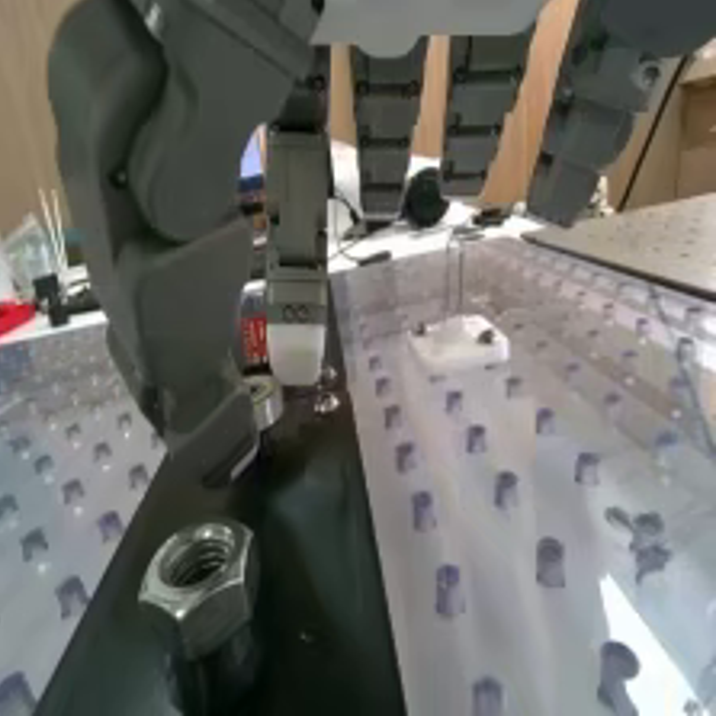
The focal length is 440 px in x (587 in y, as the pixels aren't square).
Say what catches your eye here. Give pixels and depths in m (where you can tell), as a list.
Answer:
- dark strip [325,582]: 0.095 m
- threaded metal hex nut [200,579]

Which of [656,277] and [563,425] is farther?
[656,277]

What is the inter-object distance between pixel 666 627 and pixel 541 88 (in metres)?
2.819

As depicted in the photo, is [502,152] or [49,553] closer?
[49,553]

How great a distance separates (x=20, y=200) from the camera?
2.425 metres

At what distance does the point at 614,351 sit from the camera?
0.593 ft

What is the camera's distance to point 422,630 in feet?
0.300

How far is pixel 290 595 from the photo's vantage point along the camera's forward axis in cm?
9.4

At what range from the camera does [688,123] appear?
2630 mm

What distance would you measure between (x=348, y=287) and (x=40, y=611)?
266 mm

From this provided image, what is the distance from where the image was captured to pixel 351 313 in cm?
29.1

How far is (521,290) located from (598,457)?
0.518 feet

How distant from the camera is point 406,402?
6.92 inches

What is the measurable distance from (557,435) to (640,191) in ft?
10.629

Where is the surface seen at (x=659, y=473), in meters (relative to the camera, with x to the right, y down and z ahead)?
(0.082, 0.024, 0.117)

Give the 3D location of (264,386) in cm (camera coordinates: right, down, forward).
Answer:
(-3.0, 0.7, 14.4)

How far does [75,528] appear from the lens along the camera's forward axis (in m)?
0.144

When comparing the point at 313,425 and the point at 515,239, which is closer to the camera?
the point at 313,425
